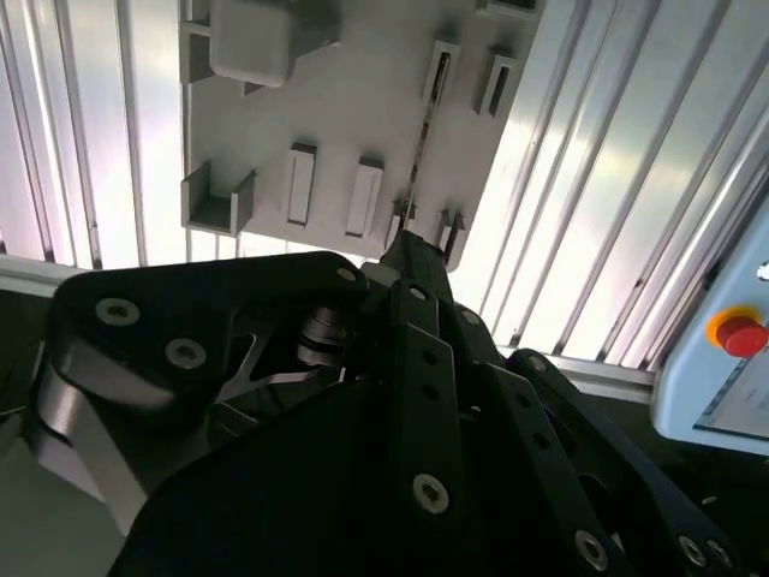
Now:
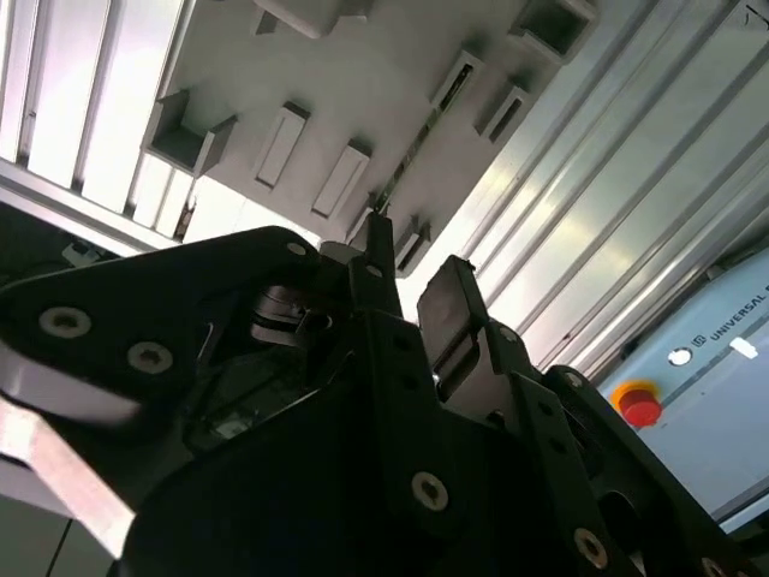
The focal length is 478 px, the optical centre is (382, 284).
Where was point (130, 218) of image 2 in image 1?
hidden
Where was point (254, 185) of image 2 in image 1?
[288, 227]
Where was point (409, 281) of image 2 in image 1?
[459, 273]
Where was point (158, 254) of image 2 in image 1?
on the gripper
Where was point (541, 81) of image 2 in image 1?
[524, 39]
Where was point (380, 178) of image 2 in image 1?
[399, 185]
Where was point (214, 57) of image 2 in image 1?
[220, 126]
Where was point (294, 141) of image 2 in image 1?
[311, 176]
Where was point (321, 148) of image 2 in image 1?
[336, 175]
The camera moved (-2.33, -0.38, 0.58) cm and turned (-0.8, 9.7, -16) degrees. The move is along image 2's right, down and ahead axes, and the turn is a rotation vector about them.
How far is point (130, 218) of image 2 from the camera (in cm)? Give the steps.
Same point in image 1: hidden, so can't triangulate
Depth ≈ 36.3 cm
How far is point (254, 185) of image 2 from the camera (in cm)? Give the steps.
Same point in image 1: (288, 227)
Lens distortion: small
Corrected for the turn = (288, 227) rotated by (0.8, -9.7, 16) degrees = (223, 181)
Disparity in x = 223 - 254 = -31 px
Pixels from centre = 223 - 382 = -159 px
Depth = (focal length · move right - pixels from centre · move ahead) / disparity = (478 · (-2.33) - (-159) · 0.58) / (-31) = (-1113.74 - (-92.22)) / (-31) = -1021.52 / (-31) = 33.0 cm
